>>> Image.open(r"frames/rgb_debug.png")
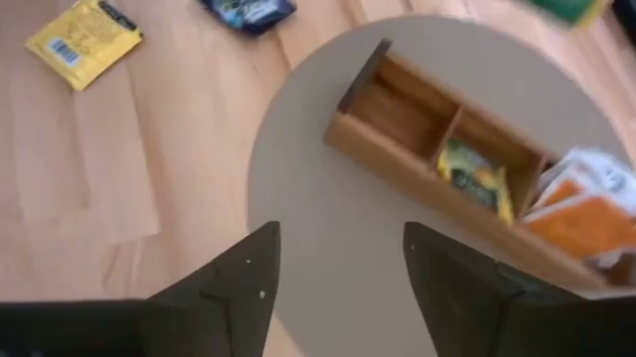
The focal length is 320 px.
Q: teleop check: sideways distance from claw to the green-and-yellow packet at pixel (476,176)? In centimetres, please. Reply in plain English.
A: For the fingers to line up with the green-and-yellow packet at pixel (476,176), the hand should shift 11.3 cm right.
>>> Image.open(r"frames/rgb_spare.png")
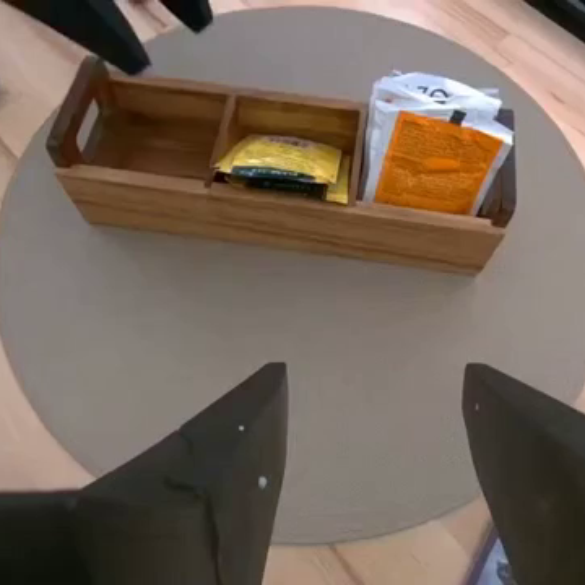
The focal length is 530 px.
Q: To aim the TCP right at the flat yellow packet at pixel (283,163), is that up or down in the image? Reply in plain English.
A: For the fingers to point right at the flat yellow packet at pixel (283,163), the wrist-cam view says move up.
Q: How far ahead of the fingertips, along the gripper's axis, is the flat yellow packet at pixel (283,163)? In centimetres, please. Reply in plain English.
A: In the gripper's forward direction, the gap from the tips to the flat yellow packet at pixel (283,163) measures 19.9 cm.
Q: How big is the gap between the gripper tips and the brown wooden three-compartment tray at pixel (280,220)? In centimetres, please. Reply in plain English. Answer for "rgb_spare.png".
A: Distance from the fingertips to the brown wooden three-compartment tray at pixel (280,220): 19.5 cm.
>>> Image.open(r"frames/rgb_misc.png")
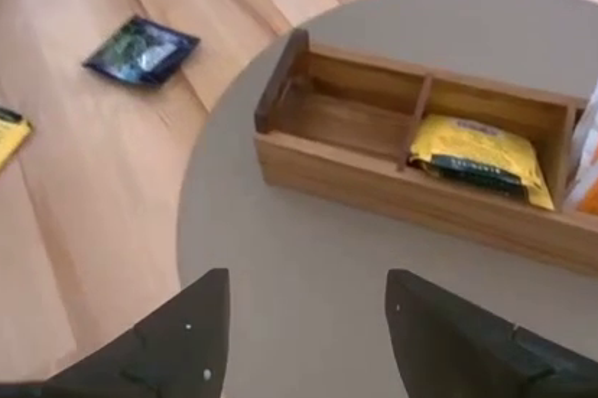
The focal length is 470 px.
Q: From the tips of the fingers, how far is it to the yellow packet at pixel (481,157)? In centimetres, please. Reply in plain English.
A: Distance from the fingertips to the yellow packet at pixel (481,157): 17.0 cm.
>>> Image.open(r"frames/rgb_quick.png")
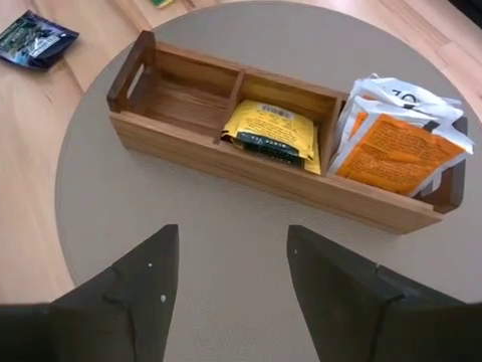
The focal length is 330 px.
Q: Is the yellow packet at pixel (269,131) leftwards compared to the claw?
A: No.
